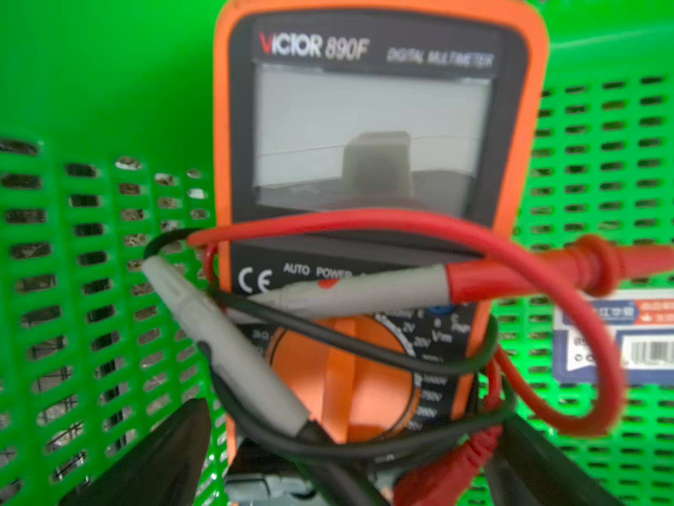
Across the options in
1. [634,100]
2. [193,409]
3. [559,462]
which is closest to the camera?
[559,462]

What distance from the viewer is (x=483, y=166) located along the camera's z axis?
0.249 ft

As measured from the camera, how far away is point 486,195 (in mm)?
77

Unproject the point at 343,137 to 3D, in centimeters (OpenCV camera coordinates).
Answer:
(0.2, -3.0, 7.9)

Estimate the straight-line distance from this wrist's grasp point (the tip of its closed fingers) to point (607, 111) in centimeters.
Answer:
16.5

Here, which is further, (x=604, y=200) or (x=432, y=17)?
(x=604, y=200)

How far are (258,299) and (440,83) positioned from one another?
75 mm

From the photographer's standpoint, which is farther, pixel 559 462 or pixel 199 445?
pixel 199 445

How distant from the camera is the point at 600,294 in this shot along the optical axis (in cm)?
7.2

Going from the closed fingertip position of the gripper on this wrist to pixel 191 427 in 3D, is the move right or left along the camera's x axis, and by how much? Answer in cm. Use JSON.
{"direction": "left", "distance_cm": 4.6}

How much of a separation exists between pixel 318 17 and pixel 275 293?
0.071m

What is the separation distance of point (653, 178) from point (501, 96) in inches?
4.45

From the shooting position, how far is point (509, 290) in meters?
0.073

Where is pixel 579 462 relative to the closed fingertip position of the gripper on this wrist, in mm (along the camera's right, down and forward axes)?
(148, 70, 77)

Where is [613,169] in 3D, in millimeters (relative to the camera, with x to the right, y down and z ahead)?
(128, -36, 129)

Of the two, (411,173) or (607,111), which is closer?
(411,173)

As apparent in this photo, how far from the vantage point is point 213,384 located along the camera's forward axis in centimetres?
7.4

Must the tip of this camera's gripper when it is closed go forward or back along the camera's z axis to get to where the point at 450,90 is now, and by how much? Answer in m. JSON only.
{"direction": "back", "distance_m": 0.022}

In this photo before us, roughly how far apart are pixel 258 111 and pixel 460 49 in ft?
0.180

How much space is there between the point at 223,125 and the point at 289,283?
48 millimetres

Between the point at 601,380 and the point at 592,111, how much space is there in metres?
0.121

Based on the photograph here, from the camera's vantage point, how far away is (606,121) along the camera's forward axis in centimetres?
12.6

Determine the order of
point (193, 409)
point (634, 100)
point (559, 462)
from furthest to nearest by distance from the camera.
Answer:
point (634, 100), point (193, 409), point (559, 462)

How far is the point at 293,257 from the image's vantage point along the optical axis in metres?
0.088

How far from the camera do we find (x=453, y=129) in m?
0.075

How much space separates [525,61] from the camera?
0.227ft

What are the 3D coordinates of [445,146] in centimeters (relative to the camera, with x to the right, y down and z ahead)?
(2.9, -2.7, 7.6)
